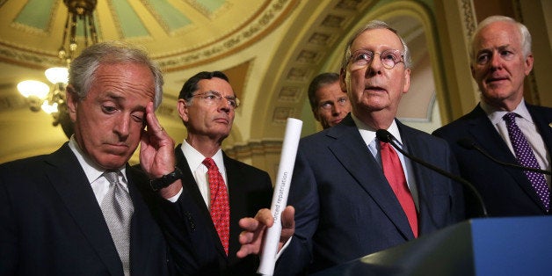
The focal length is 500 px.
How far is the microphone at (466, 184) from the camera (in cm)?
117.1
